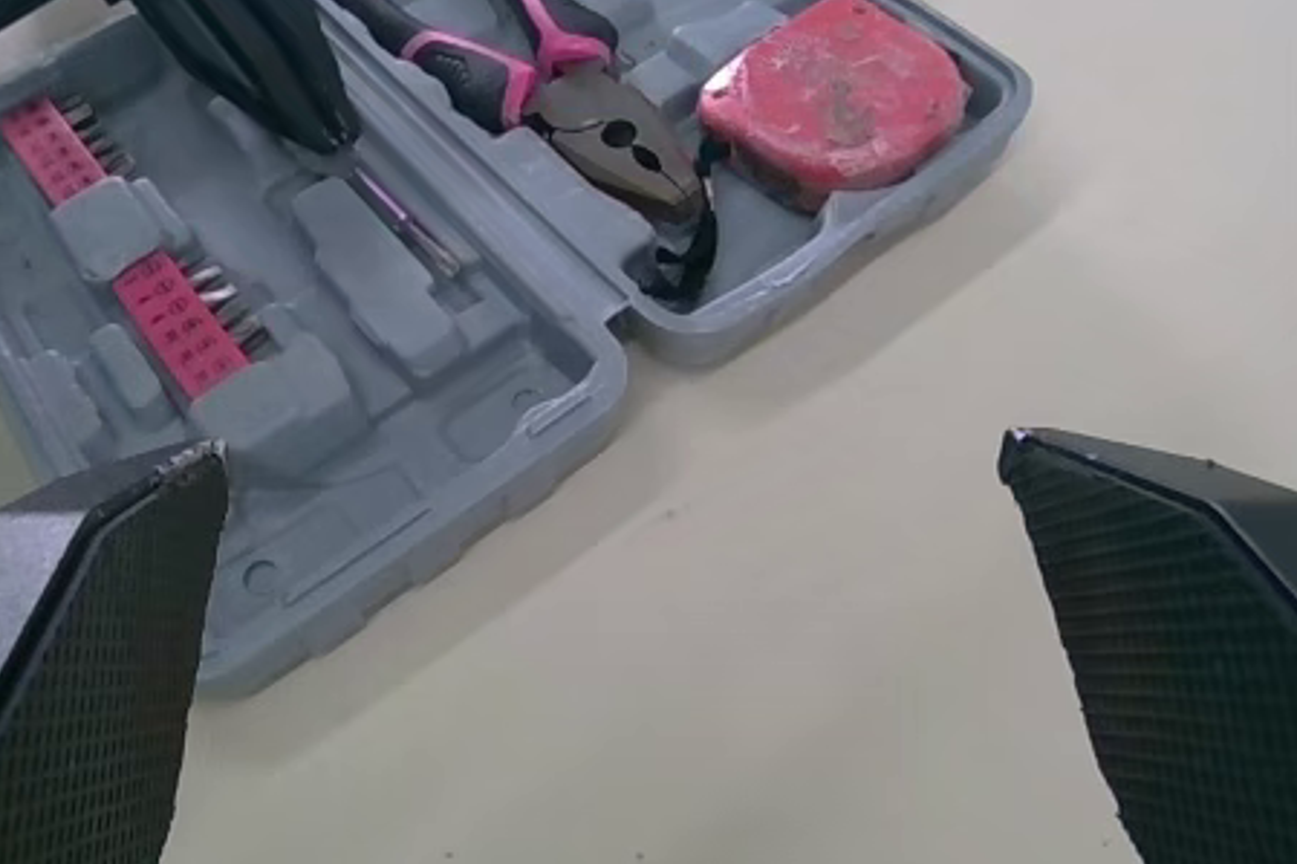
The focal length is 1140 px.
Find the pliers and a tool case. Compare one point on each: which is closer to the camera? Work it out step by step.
Pliers: at (599, 122), depth ≈ 29.3 cm
Tool case: at (411, 405), depth ≈ 26.0 cm
Comparison: 26.0 < 29.3
Closer: tool case
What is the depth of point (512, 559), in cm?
24.6
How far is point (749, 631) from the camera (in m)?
0.23
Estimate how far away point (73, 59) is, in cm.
32.8
